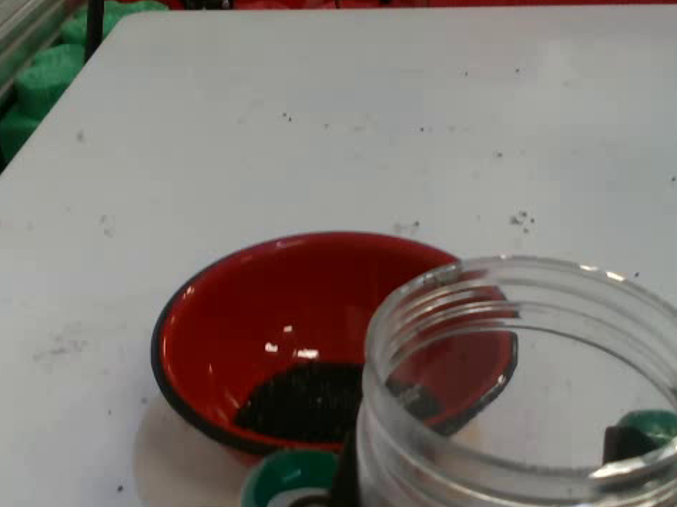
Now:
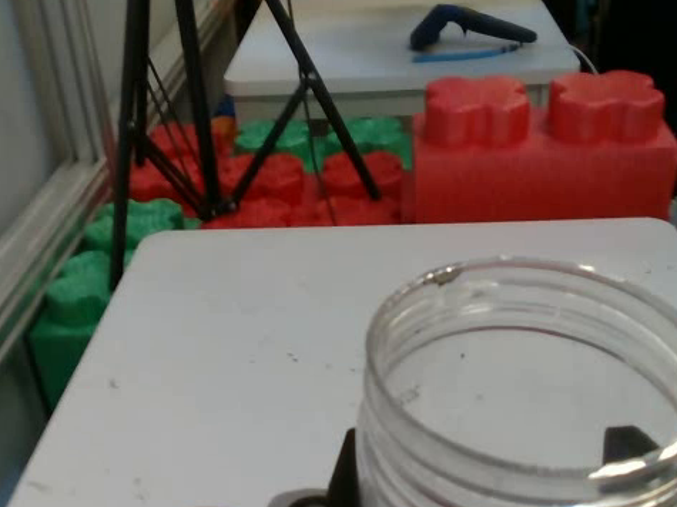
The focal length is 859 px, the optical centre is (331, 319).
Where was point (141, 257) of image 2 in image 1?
[119, 32]
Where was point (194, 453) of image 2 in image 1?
[169, 197]
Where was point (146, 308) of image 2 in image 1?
[121, 75]
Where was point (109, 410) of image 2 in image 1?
[73, 159]
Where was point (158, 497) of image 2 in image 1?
[126, 234]
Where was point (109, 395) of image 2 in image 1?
[74, 146]
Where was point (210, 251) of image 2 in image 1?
[197, 29]
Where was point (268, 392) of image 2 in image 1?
[256, 147]
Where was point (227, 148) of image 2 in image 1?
out of view
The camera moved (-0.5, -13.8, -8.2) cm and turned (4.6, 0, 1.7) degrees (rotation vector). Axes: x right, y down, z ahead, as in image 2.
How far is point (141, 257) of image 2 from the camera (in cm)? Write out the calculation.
Match in image 1: (119, 32)
Lens distortion: small
Without the rotation = (119, 32) rotated by (-4.6, 0, -1.7) degrees = (117, 113)
Shift in y = 113 - 257 = -144 px
Pixels from centre = 113 - 319 = -206 px
Depth = (focal length * move down - pixels from centre * move ahead) / shift = (859 * (-13.8) - (-206) * (-8.2)) / (-144) = (-11854.2 - 1689.2) / (-144) = -13543.4 / (-144) = 94.1 cm
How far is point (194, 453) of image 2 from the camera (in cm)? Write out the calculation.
Match in image 1: (169, 197)
Lens distortion: small
Without the rotation = (169, 197) rotated by (-4.6, 0, -1.7) degrees = (168, 272)
Shift in y = 272 - 453 = -181 px
Pixels from centre = 272 - 319 = -47 px
Depth = (focal length * move down - pixels from centre * move ahead) / shift = (859 * (-13.8) - (-47) * (-8.2)) / (-181) = (-11854.2 - 385.4) / (-181) = -12239.6 / (-181) = 67.6 cm
